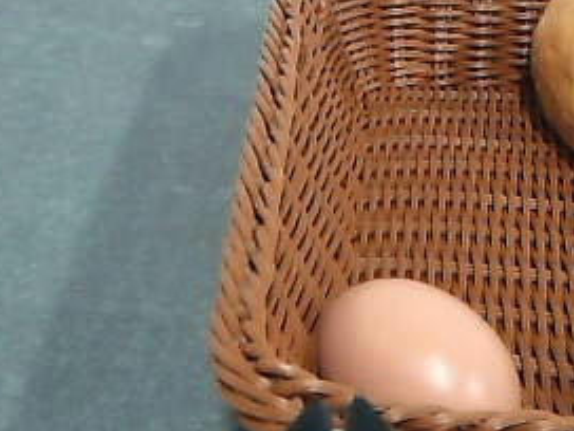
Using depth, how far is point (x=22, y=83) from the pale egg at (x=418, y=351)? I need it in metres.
0.269
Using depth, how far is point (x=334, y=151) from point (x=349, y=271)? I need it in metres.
0.052
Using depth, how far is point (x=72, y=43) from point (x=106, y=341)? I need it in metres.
0.215
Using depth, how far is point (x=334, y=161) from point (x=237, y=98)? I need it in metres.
0.106
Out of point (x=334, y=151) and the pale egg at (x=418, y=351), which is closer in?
pale egg at (x=418, y=351)
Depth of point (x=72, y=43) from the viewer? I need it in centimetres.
47.1
